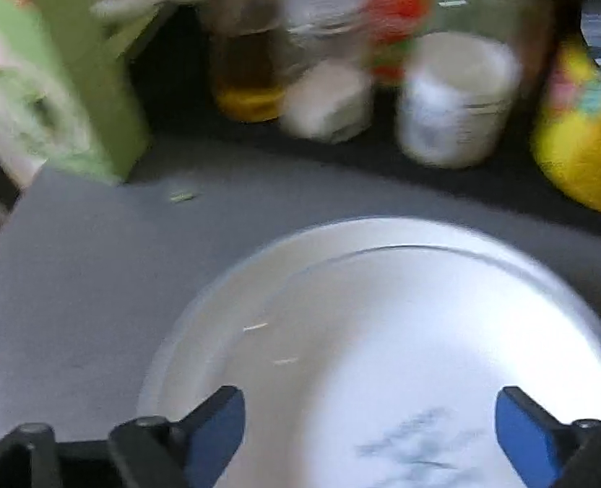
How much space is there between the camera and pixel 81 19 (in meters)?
0.243

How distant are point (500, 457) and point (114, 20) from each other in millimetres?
329

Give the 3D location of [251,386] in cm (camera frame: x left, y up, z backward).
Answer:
(2.4, -6.6, -24.5)

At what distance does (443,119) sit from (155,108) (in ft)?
0.624

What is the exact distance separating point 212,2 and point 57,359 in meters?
0.212

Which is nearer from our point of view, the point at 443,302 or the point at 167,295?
the point at 443,302

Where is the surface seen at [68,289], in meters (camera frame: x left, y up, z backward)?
(0.138, -0.025, -0.295)

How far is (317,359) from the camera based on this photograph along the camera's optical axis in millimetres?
254

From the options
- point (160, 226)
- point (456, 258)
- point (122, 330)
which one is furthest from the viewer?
point (160, 226)

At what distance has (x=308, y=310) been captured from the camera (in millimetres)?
258

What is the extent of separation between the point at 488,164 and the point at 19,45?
0.900 feet

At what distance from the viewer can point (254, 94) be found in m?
0.318

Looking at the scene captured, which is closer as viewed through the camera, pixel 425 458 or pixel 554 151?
pixel 425 458

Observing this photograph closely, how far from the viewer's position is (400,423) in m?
0.238

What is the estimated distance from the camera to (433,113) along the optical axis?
0.276 m

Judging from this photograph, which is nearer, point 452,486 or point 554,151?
point 452,486

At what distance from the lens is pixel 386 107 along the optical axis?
0.328 meters

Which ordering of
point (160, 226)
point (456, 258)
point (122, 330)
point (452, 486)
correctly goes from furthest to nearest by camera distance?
point (160, 226) > point (122, 330) > point (456, 258) > point (452, 486)

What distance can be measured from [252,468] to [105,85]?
0.710 feet

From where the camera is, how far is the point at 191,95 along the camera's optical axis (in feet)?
1.152

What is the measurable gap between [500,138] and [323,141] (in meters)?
0.108

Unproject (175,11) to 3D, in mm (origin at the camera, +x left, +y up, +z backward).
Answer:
(104, 186, -396)

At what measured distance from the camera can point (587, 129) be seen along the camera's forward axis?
0.240 m
